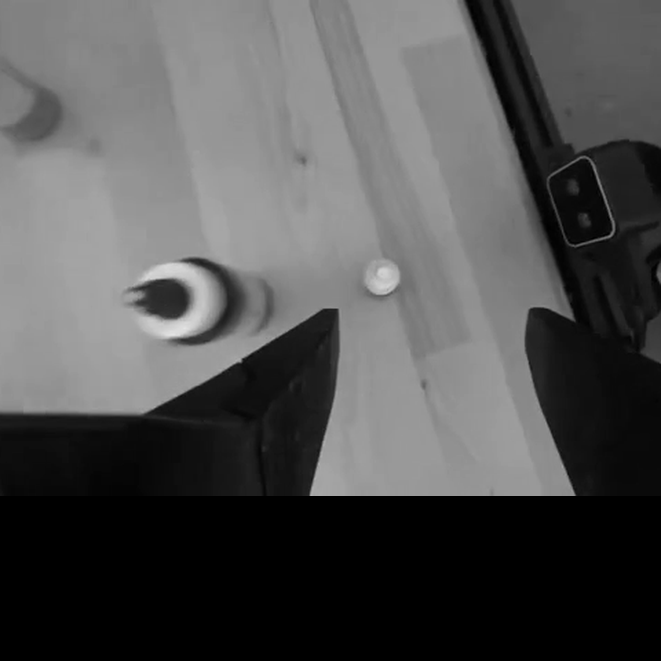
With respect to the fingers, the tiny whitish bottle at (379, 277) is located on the left.
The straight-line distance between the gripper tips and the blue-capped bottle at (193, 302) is 0.084 metres.
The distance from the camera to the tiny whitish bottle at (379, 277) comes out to 0.216 metres.
